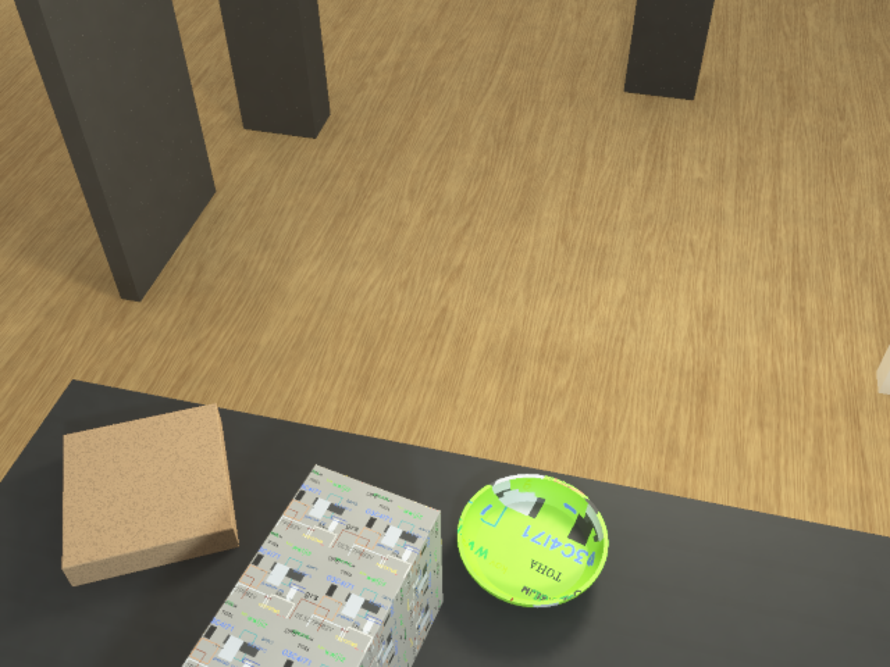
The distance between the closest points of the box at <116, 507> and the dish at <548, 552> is 18 cm.
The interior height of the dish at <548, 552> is 2 cm.
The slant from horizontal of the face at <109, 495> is 0°.
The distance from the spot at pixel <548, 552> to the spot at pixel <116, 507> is 35 cm.
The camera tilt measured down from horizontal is 46°.
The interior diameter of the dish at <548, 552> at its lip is 11 cm.
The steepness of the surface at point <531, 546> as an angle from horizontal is 0°.
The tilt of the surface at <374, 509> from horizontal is 0°.
